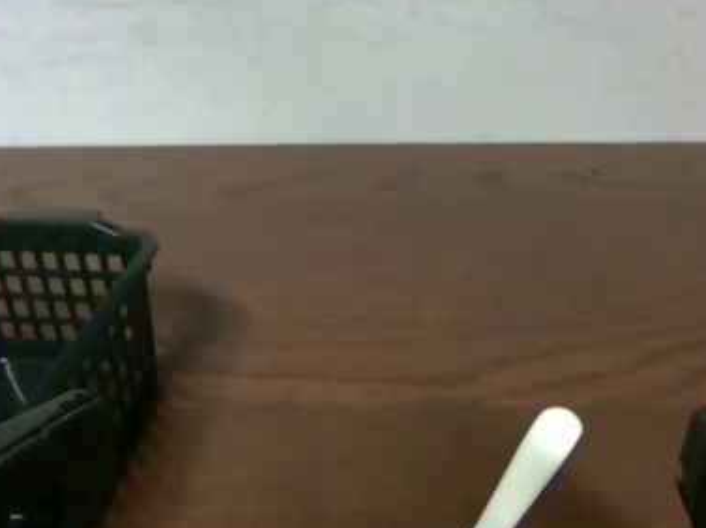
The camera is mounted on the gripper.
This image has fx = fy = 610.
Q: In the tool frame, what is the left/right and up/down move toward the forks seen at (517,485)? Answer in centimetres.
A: 5.8cm right; 15.4cm down
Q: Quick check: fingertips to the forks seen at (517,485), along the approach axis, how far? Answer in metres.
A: about 0.133m
